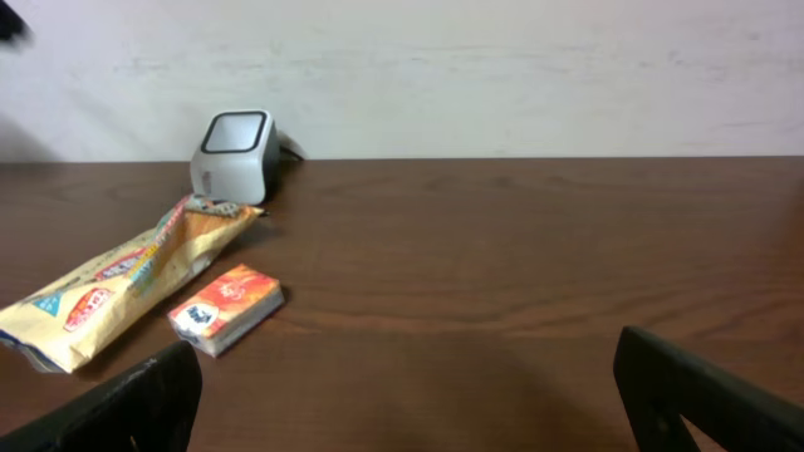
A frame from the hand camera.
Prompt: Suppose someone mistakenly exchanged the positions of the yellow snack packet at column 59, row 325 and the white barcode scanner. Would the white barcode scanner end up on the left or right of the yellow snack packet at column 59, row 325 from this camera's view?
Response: left

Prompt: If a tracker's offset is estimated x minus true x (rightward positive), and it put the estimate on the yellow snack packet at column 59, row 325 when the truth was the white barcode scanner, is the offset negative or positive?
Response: negative

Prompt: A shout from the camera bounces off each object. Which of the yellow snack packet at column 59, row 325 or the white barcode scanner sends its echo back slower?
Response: the white barcode scanner

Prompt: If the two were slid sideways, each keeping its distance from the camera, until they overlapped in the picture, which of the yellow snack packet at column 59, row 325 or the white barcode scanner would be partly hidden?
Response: the white barcode scanner

